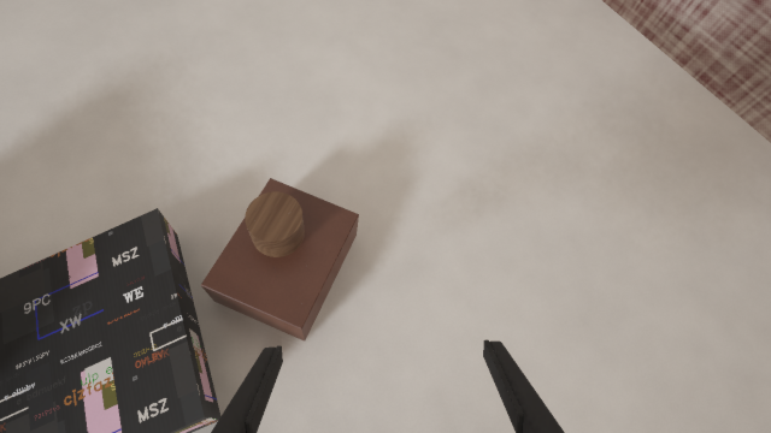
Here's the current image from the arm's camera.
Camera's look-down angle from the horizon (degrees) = 62
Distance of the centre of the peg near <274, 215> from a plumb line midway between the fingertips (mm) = 79
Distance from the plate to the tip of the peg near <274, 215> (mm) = 19
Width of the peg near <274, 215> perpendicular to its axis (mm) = 26
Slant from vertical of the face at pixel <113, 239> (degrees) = 74
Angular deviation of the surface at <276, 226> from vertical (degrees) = 90
